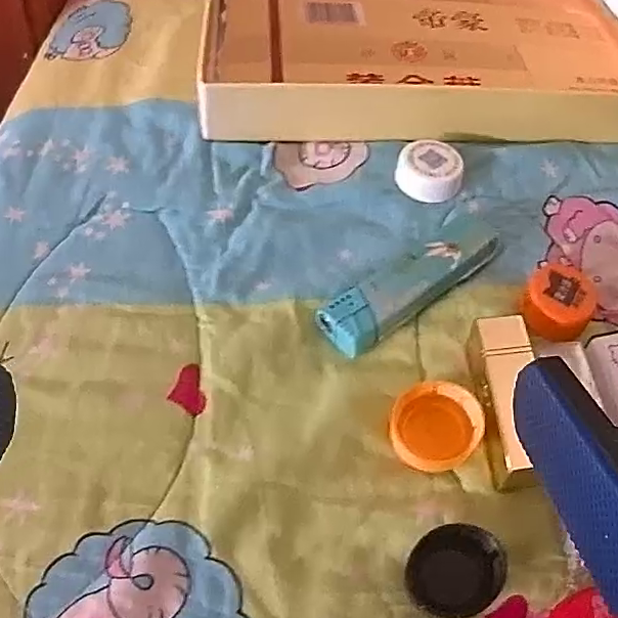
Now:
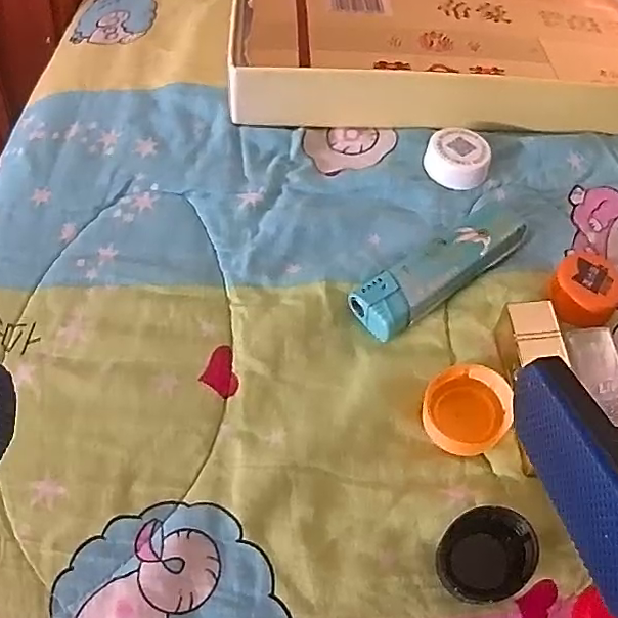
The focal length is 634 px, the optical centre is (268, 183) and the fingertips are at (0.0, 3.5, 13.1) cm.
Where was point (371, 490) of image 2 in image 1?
[339, 506]
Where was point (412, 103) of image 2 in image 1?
[385, 116]
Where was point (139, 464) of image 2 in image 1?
[109, 481]
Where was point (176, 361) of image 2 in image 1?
[145, 379]
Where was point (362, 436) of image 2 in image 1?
[330, 453]
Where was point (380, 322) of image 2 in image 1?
[347, 339]
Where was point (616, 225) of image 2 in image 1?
[591, 235]
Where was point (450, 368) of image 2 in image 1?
[419, 384]
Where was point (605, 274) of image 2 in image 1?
[577, 287]
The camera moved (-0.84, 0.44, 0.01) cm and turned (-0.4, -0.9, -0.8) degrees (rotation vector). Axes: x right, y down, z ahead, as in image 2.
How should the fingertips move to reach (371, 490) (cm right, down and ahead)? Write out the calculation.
In image 1: (339, 506)
Lens distortion: too large to triangulate
Estimated depth ~ 17.9 cm
Right of the camera ~ 3.2 cm
Down from the camera ~ 9.6 cm
From the fingertips = (right, down, depth) - fingertips = (3.2, 9.6, 17.9) - (0.0, 3.5, 13.1) = (3.2, 6.1, 4.8) cm
Between the fingers? no
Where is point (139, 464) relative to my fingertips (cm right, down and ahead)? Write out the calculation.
In image 1: (109, 481)
Lens distortion: too large to triangulate
Estimated depth ~ 18.4 cm
Right of the camera ~ -4.1 cm
Down from the camera ~ 8.9 cm
From the fingertips = (right, down, depth) - fingertips = (-4.1, 8.9, 18.4) - (0.0, 3.5, 13.1) = (-4.1, 5.4, 5.3) cm
Between the fingers? no
